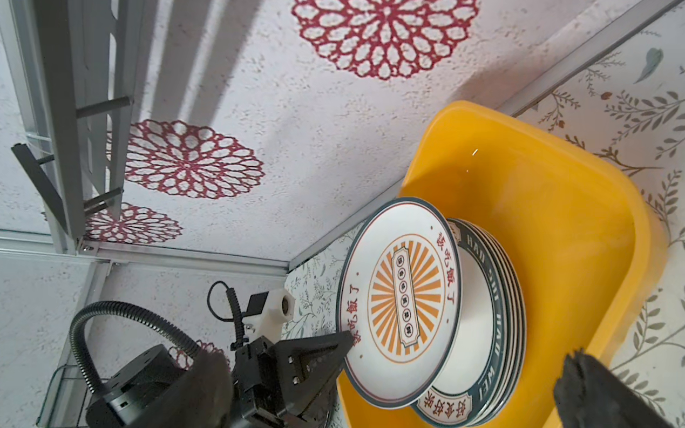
<question>Does the camera see the surface at x=243, y=160 from a shorter distance than the shallow rectangular yellow-orange plastic bin at x=559, y=219? True or false?</question>
<answer>false</answer>
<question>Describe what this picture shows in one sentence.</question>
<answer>A black robotic gripper is at a white plate with an orange sunburst design, which stands with other patterned plates in a yellow-orange plastic bin, with red lace-like motifs and a leafy print on the surfaces around it.</answer>
